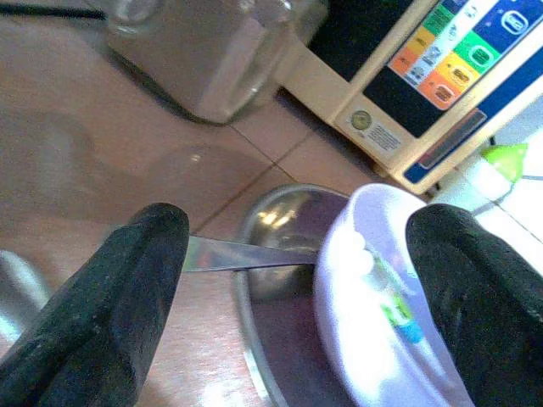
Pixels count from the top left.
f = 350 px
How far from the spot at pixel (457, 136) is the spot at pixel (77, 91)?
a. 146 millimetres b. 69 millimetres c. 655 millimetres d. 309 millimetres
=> d. 309 millimetres
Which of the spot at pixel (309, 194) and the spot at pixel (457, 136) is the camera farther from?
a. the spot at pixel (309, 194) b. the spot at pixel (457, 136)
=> b. the spot at pixel (457, 136)
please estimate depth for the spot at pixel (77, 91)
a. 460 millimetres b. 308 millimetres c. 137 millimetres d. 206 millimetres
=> d. 206 millimetres
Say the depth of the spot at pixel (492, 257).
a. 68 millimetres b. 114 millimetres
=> a. 68 millimetres
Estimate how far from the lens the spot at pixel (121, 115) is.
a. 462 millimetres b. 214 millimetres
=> b. 214 millimetres
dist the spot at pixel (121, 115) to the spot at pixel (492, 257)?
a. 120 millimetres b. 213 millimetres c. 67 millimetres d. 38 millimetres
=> b. 213 millimetres
